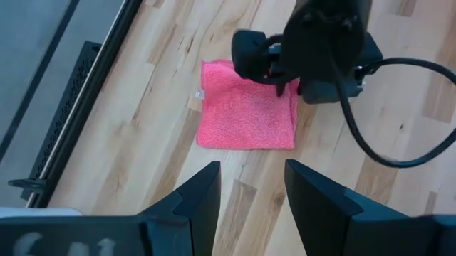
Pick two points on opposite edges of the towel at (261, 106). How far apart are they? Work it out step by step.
Physical size: about 15.6 cm
Endpoints: (202, 102), (296, 109)
Size in the image = sqrt((296 - 202)^2 + (109 - 102)^2) = 94 px
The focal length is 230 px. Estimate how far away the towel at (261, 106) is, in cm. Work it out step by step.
Distance from the camera = focal length * physical size / size in the image = 230 * 15.6 / 94 = 38.2 cm
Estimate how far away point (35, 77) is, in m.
1.61
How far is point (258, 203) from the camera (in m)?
0.36
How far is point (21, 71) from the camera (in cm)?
164.8
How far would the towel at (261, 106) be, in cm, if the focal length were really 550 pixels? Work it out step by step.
Distance from the camera = focal length * physical size / size in the image = 550 * 15.6 / 94 = 91.3 cm
